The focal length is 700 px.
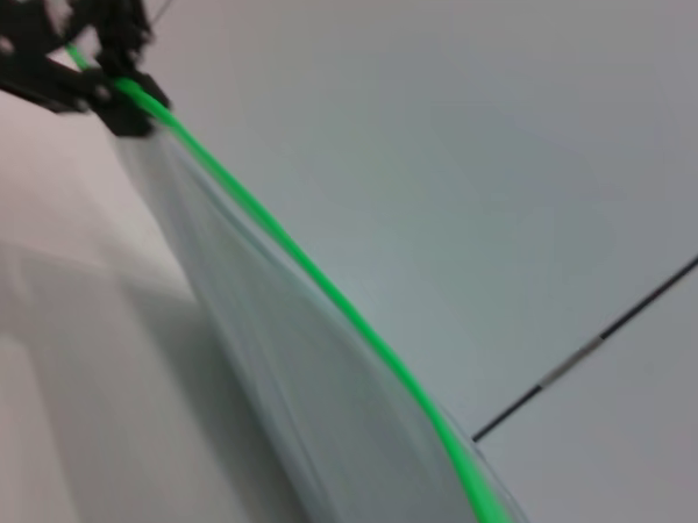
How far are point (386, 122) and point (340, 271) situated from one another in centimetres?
11.3

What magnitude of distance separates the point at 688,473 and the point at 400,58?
32.3 centimetres

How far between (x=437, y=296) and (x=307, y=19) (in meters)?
0.250

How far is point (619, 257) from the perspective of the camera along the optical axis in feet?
1.334

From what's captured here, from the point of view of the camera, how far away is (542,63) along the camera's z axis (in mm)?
446

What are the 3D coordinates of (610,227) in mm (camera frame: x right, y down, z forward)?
(153, -20, 412)

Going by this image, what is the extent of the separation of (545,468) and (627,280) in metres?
0.122

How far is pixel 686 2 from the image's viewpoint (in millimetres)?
404

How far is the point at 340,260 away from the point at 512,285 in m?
0.134

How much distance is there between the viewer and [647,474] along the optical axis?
0.389 meters

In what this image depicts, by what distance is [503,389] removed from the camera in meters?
0.438

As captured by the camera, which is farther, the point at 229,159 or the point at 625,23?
the point at 229,159

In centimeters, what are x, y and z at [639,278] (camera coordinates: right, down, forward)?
(16.5, 1.0, 40.0)

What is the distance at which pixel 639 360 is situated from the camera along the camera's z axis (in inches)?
15.68

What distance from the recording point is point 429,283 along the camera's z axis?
1.556 feet

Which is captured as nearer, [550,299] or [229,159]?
[550,299]

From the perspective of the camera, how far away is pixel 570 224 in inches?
16.72

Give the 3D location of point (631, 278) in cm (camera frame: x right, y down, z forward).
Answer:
(16.1, 1.0, 40.2)

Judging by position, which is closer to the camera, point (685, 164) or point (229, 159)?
point (685, 164)

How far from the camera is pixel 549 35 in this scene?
0.446 metres

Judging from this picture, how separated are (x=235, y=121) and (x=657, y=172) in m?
0.335
